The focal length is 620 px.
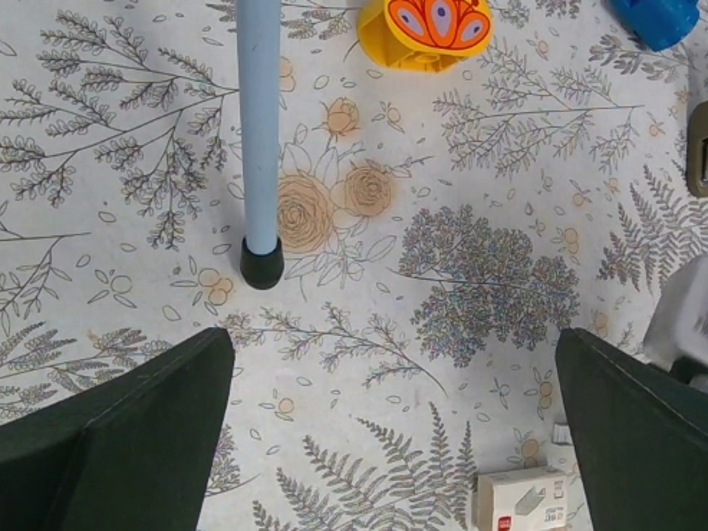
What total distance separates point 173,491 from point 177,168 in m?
0.196

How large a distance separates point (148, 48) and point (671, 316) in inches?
9.57

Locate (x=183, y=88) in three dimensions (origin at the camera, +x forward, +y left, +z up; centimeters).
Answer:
(28.4, 7.6, 8.0)

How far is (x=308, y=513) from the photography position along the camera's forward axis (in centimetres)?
30.8

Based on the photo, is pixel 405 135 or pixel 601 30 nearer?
pixel 405 135

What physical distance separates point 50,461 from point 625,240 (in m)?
0.391

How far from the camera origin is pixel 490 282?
352 millimetres

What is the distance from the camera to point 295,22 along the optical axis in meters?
0.305

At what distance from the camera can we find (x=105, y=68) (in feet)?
0.890

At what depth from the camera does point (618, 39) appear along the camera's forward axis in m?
0.396

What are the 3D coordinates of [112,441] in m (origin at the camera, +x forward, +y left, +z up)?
(0.089, 0.033, -0.025)

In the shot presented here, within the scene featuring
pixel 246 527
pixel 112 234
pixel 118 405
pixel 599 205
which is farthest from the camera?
pixel 599 205

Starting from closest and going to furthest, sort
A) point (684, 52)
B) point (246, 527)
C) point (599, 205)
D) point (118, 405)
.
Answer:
point (118, 405)
point (246, 527)
point (599, 205)
point (684, 52)

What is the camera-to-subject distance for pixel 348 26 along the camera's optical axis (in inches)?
12.48

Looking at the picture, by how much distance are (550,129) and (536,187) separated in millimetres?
38

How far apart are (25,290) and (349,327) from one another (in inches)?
5.67

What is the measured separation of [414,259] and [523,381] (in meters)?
0.104

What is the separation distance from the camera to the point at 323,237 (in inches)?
12.26

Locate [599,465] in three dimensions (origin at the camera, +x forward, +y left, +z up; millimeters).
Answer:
(116, -47, -39)

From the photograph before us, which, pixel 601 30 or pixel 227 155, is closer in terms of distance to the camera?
pixel 227 155

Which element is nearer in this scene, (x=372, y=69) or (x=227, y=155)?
(x=227, y=155)

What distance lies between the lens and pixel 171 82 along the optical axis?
28.2cm

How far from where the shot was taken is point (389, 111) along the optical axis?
327mm
